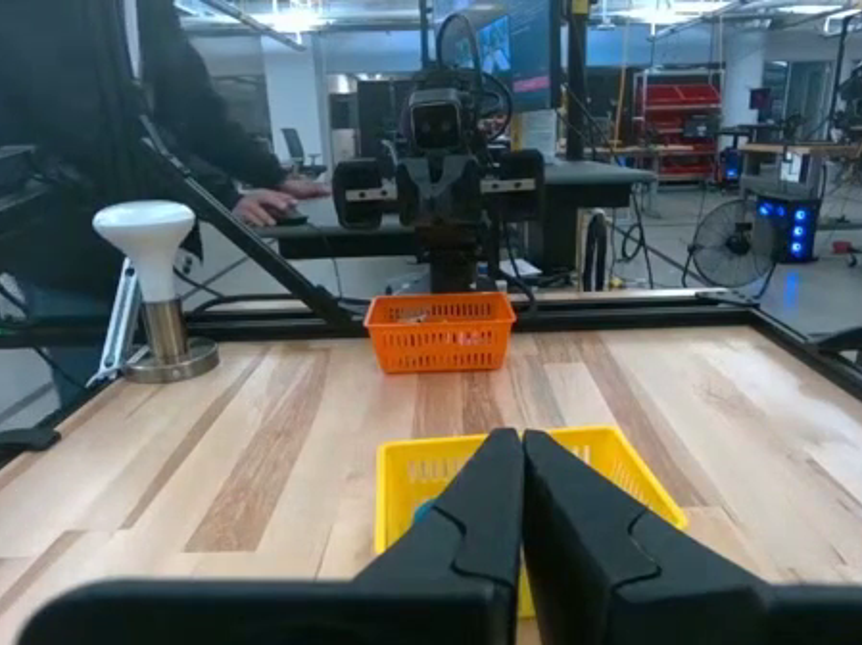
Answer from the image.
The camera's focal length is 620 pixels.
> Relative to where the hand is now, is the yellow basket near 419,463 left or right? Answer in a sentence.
The yellow basket near 419,463 lies to the gripper's left.
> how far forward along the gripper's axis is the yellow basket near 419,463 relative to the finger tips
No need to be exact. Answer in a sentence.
Projected onto the approach axis, the distance from the fingertips to the yellow basket near 419,463 comes to 0.25 metres.
